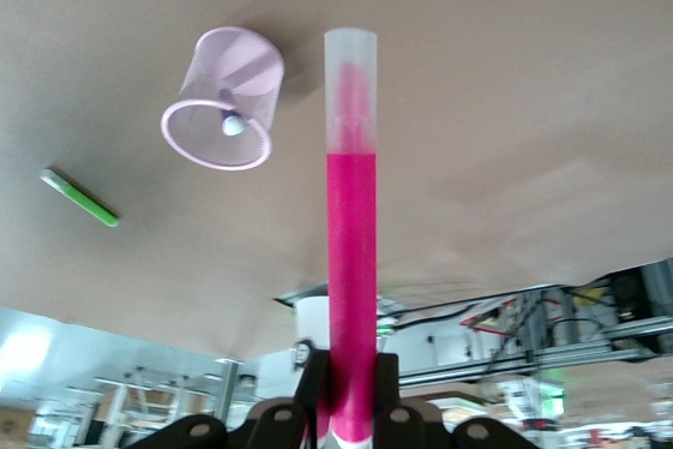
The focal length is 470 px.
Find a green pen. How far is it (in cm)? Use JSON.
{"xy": [49, 177], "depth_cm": 61.2}
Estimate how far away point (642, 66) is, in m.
0.43
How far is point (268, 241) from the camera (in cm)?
76.0
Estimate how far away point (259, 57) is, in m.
0.41
